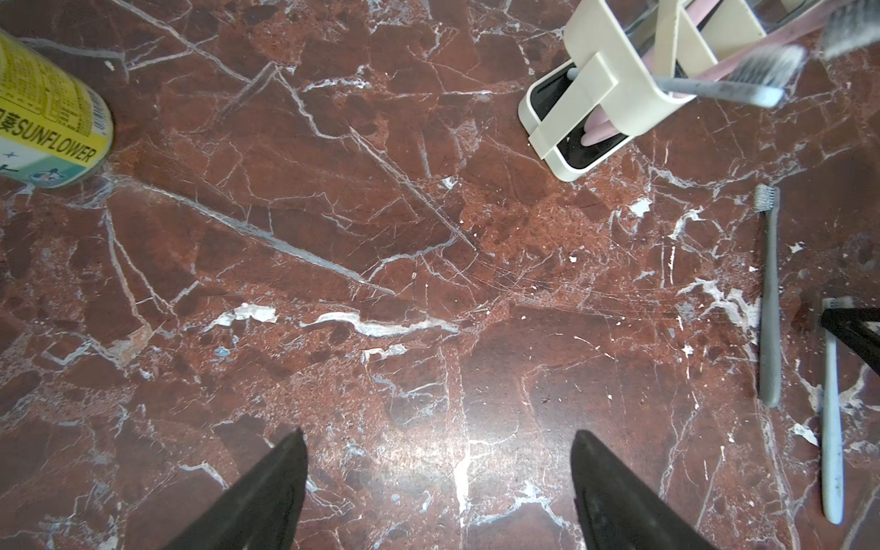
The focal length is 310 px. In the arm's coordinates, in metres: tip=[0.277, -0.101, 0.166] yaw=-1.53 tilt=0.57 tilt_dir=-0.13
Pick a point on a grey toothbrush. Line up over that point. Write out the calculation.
Grey toothbrush: at (765, 193)
Where the gripper would land: (417, 357)
Offset right in the image ≈ 0.316 m
Offset up in the image ≈ 0.134 m
Image right, in the arm's axes = (cos(yaw), sin(yaw)) = (cos(-1.53), sin(-1.53)) = (0.041, -0.999)
Image up, in the arm's axes = (-sin(yaw), cos(yaw)) = (0.999, 0.041)
Move = offset right · image right + offset up · image up = 0.316 · (0.041, -0.999) + 0.134 · (0.999, 0.041) = (0.147, -0.310) m
New position = tip + move = (0.277, -0.101) + (0.147, -0.310) = (0.424, -0.411) m
Length of the move = √(0.147² + (-0.310)²) = 0.343 m
Lined up before moving (within 0.02 m)? 0.343 ≥ 0.02, so no
